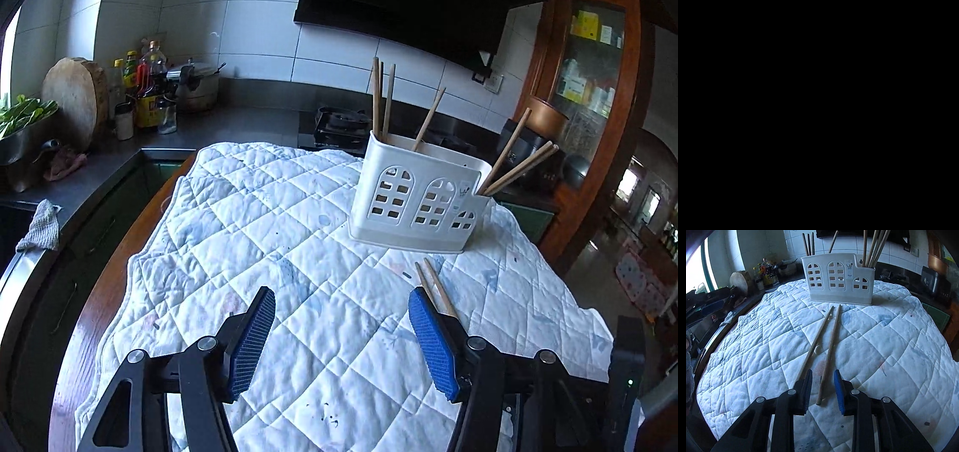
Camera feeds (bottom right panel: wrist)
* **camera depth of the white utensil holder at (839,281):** 23.0 cm
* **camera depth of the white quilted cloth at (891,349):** 15.6 cm
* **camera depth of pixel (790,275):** 83.4 cm
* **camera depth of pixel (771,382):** 14.4 cm
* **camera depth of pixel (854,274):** 20.3 cm
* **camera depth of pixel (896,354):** 14.8 cm
